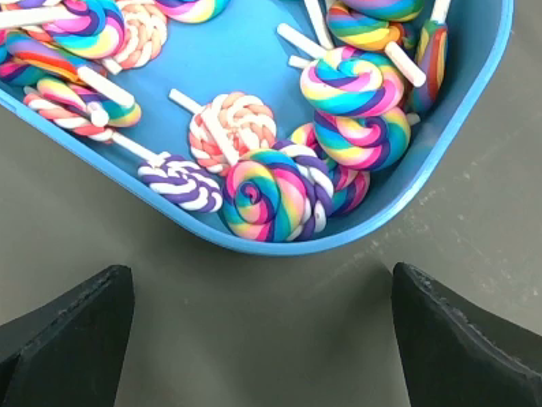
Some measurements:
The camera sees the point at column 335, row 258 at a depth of 0.185 meters.
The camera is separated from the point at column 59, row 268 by 0.180 meters.
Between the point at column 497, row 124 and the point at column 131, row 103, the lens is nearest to the point at column 131, row 103.
